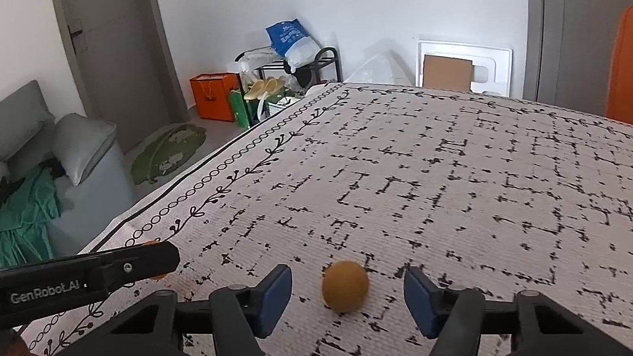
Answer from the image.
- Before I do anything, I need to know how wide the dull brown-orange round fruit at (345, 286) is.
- Roughly 25 mm
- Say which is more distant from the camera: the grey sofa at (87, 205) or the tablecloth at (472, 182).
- The grey sofa
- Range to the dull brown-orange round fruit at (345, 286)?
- Roughly 171 mm
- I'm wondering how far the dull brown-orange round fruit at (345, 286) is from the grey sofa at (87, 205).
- Roughly 1535 mm
